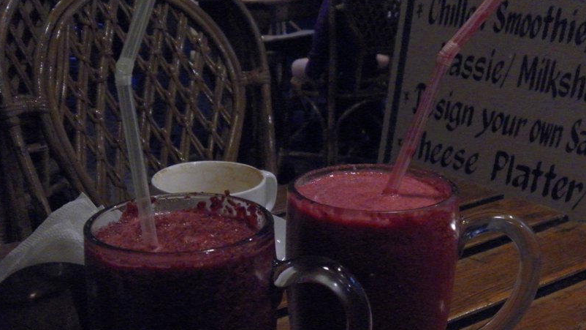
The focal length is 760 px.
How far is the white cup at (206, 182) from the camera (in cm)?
61.2
